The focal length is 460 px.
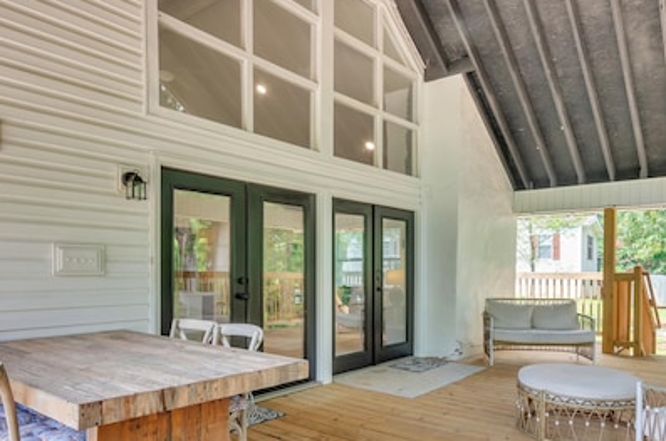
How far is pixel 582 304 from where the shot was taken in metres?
8.13

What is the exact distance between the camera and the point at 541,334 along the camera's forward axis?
221 inches

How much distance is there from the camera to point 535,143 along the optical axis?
714 cm

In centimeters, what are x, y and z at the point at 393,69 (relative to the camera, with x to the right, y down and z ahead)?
(86, -205, 656)

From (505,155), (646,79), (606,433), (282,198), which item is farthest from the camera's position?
(505,155)

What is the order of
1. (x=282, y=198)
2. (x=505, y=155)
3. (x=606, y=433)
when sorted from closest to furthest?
(x=606, y=433) < (x=282, y=198) < (x=505, y=155)

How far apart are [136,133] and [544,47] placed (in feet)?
16.5

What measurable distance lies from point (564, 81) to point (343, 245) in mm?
3873

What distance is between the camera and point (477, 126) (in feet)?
22.6

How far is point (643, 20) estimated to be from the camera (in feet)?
17.9

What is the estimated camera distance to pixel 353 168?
18.1 feet

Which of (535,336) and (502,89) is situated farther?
(502,89)

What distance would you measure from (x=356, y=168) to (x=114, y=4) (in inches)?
111

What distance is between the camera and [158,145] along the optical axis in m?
3.81

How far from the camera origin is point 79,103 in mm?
3398

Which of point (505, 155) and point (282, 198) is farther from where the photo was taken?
point (505, 155)

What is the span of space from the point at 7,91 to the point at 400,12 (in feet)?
16.2

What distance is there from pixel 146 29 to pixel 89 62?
0.57m

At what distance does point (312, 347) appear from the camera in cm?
494

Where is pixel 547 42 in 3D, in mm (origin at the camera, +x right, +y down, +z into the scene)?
(2777, -2261, 6012)

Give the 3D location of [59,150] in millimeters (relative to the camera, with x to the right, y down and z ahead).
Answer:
(-1815, -453, 3280)

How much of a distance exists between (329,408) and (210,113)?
2.86 m
